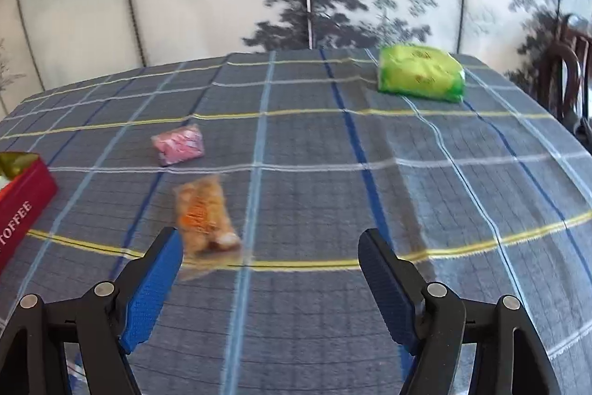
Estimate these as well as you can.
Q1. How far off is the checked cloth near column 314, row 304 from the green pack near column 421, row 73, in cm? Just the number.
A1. 34.4

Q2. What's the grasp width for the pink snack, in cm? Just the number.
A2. 5.0

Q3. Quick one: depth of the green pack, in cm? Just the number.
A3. 35.6

